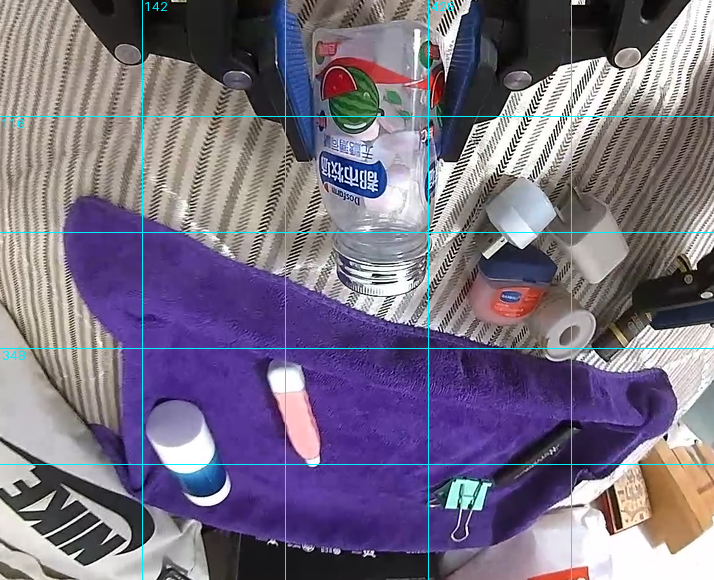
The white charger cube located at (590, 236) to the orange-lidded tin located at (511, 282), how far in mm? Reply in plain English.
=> About 39 millimetres.
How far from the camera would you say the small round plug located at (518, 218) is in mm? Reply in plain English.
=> About 130 millimetres.
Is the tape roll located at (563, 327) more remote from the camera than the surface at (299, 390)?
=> No.
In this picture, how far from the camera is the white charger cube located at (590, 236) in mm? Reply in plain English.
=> I'd estimate 130 millimetres.
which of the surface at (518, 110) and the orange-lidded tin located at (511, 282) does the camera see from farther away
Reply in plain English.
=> Looks like the orange-lidded tin located at (511, 282).
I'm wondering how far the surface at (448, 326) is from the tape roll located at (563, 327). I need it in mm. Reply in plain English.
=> approx 56 millimetres
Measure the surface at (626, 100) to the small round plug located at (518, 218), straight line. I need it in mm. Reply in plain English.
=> That's roughly 83 millimetres.
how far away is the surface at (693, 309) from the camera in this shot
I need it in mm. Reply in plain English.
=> 143 millimetres or so.
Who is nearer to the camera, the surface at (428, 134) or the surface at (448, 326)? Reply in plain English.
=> It's the surface at (428, 134).
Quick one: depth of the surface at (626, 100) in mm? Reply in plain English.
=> It's 120 millimetres away.
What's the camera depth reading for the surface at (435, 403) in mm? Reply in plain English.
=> It's about 205 millimetres away.
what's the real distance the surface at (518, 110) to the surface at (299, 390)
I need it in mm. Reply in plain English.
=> My estimate is 158 millimetres.
